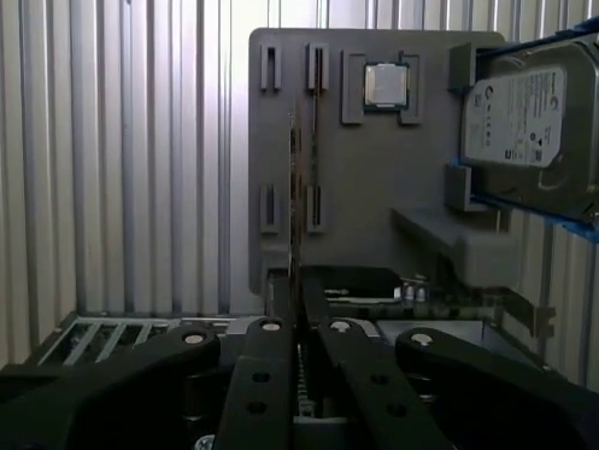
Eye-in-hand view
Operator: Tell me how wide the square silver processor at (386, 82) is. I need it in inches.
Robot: about 1.3 inches
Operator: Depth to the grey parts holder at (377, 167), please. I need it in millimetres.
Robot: about 385 millimetres
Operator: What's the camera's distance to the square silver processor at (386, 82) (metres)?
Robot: about 0.368 metres
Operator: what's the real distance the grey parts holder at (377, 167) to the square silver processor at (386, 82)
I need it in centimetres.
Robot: about 6.7 centimetres
